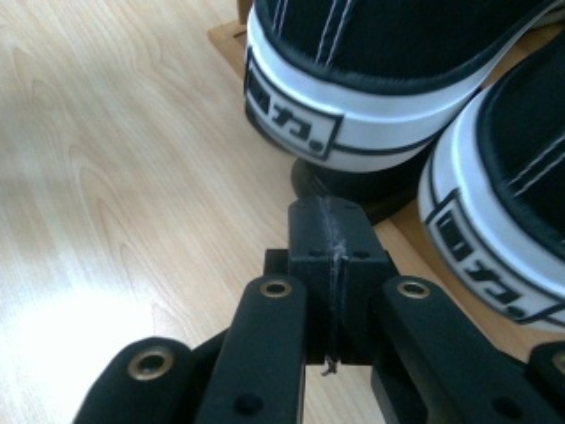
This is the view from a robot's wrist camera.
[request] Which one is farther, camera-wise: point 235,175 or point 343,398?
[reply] point 235,175
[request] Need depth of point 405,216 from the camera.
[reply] ~32.6 centimetres
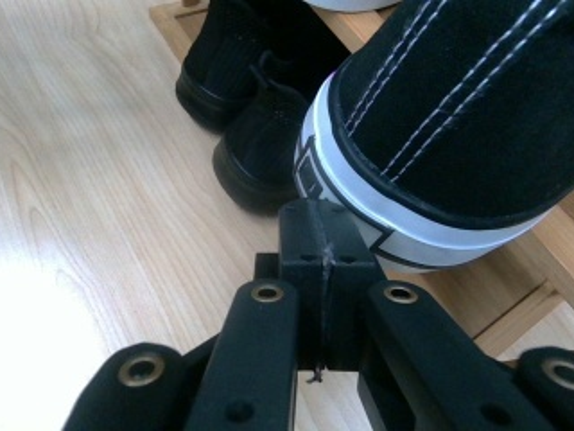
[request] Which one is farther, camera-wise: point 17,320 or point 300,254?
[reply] point 17,320
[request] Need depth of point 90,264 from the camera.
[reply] ~29.1 centimetres
